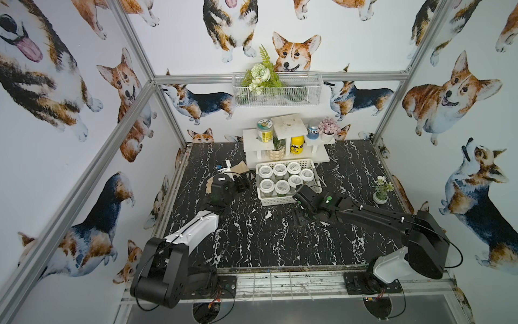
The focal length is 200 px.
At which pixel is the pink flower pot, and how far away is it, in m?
(327, 128), 0.943 m
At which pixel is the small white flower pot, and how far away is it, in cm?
(380, 196), 94.2 cm
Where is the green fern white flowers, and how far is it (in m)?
(263, 75), 0.786 m
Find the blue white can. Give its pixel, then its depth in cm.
(312, 133), 100.1 cm
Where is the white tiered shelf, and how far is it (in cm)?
(290, 142), 108.7 cm
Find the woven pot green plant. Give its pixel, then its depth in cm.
(277, 153), 107.7 cm
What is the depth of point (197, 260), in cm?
81.9
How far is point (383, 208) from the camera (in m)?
0.960
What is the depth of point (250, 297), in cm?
73.2
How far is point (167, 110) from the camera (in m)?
1.055
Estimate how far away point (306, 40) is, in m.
0.847
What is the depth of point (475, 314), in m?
0.683
